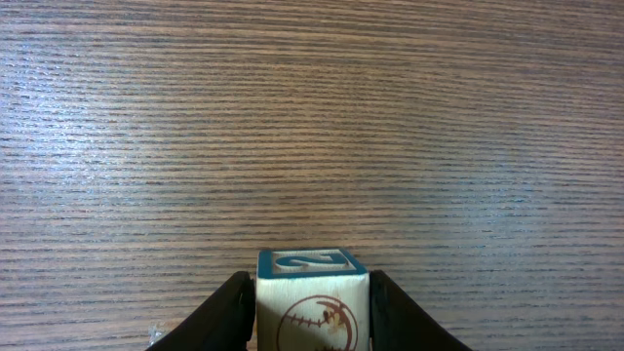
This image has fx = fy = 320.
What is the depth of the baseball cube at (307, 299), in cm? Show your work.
True size: about 2.8 cm
Opposite edges: (256, 299), (368, 299)
Apparent size = 368 - 256 = 112 px
Distance from the camera = focal length * true size / apparent size = 320 * 2.8 / 112 = 8.0 cm
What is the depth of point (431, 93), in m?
0.115
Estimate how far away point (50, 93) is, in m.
0.099
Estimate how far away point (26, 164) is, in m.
0.098
